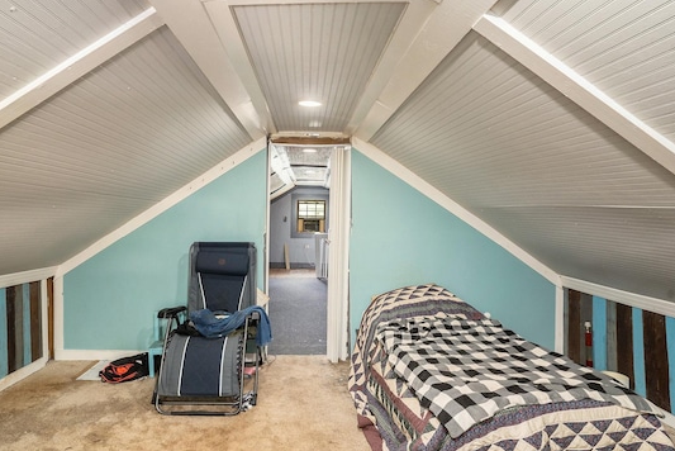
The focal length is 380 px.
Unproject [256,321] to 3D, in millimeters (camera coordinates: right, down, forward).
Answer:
(-653, 761, 3069)

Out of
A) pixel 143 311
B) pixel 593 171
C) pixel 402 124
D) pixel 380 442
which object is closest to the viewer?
pixel 593 171

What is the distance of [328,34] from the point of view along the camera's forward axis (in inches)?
68.5

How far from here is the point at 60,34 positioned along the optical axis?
1188 mm

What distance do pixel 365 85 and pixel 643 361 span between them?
9.08 ft

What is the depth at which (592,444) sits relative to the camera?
177 cm

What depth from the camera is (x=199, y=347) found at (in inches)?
107

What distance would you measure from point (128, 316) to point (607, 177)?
379cm

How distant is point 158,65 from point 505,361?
7.98 ft

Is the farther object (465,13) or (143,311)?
(143,311)

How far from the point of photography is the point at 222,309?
10.7ft

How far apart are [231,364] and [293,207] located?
286 inches

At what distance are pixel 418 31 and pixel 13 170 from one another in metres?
1.92

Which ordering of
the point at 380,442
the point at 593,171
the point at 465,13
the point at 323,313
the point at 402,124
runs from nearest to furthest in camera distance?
the point at 465,13 < the point at 593,171 < the point at 380,442 < the point at 402,124 < the point at 323,313

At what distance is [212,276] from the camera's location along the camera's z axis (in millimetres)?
3283

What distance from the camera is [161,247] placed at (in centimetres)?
358

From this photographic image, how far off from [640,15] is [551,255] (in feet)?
8.65

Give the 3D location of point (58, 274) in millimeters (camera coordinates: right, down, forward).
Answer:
(-2572, 448, 3436)

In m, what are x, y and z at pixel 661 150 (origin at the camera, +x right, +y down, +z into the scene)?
(1.18, -0.28, 1.45)

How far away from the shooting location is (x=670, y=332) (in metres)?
2.70

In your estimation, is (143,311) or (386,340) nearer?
(386,340)

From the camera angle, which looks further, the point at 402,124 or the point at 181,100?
the point at 402,124

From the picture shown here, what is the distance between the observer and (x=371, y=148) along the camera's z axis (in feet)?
12.2
